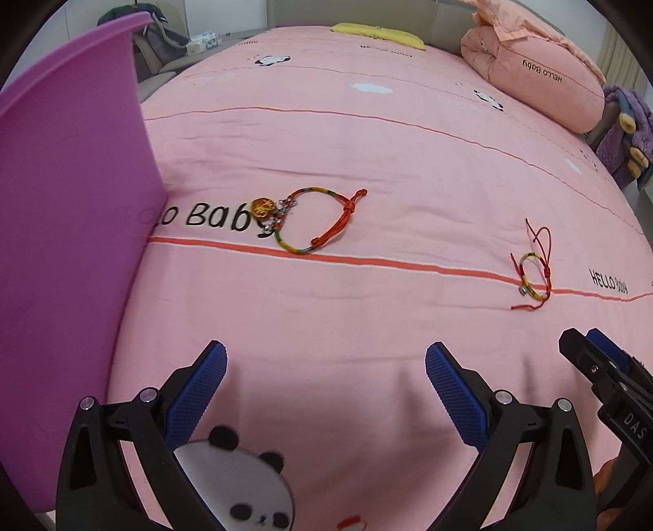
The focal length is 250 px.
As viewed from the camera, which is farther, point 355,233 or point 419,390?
point 355,233

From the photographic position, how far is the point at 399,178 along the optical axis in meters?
0.230

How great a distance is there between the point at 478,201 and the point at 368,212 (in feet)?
0.440

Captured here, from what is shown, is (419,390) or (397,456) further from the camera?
(419,390)

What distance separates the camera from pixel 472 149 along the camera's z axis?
0.286m

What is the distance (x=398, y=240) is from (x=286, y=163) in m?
0.131

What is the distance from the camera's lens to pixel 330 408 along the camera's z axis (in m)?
0.128

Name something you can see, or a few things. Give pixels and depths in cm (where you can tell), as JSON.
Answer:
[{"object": "pink bedsheet", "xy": [388, 123], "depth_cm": 29.3}, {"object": "gold charm", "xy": [263, 208], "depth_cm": 18.6}, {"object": "purple bin", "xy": [69, 229]}]

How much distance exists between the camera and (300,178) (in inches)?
8.52

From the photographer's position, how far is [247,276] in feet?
0.542

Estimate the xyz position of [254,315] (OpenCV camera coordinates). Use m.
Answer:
(-0.046, 0.027, 0.152)

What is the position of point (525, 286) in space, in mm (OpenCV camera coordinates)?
(183, 13, 178)

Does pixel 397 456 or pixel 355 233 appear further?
pixel 355 233

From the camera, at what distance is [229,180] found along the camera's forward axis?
21.1 cm

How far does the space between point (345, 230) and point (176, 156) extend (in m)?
0.224

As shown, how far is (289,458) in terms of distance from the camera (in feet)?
0.365

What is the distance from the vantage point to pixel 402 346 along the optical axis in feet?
0.489

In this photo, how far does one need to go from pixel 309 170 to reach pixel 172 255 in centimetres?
14.4
